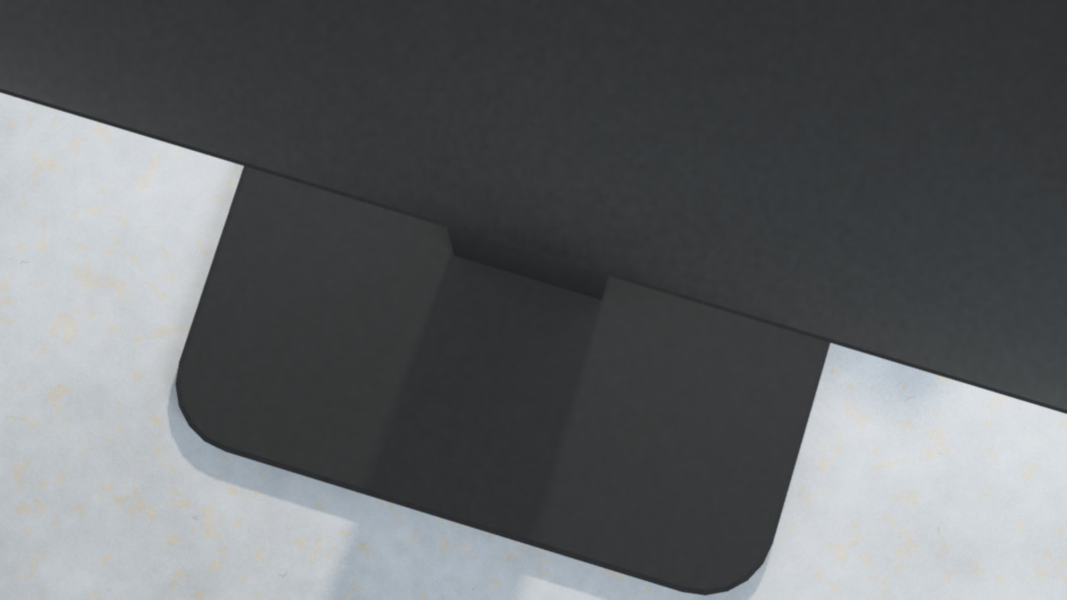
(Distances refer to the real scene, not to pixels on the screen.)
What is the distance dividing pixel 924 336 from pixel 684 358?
0.632 ft

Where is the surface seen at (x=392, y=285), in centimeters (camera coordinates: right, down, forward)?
(-5.0, -0.5, 69.6)

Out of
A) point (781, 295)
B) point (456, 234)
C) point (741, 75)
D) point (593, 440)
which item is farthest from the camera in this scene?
point (593, 440)

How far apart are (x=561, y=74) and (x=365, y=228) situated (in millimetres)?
354

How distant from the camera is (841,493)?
2.285ft

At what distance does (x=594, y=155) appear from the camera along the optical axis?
16.19 inches

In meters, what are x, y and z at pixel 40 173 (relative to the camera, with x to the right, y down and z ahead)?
(-0.180, -0.046, 0.712)

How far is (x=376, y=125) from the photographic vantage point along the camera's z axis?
0.451 m

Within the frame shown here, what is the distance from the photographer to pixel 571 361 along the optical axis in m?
0.693

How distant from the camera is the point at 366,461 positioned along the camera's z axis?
688 mm

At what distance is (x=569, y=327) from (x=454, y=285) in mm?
44

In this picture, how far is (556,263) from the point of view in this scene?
2.111 ft

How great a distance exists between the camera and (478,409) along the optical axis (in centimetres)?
69.0

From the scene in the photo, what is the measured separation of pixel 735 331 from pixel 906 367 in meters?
0.064

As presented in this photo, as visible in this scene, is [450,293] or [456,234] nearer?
[456,234]

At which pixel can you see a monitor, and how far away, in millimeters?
(610, 167), 418 millimeters

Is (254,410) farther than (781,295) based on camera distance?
Yes

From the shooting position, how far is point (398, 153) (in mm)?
477
